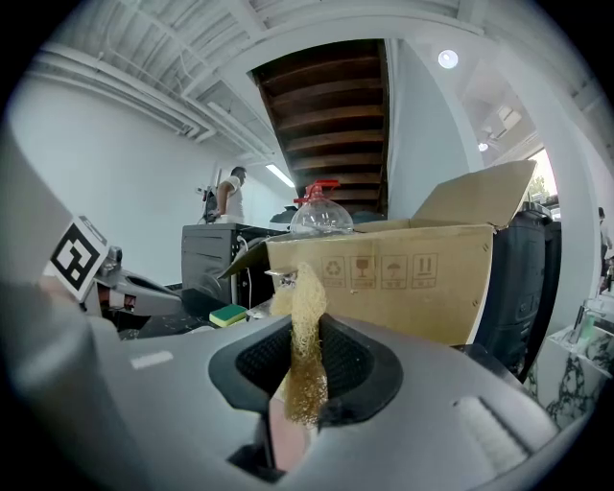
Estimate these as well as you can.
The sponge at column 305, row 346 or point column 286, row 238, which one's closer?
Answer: the sponge at column 305, row 346
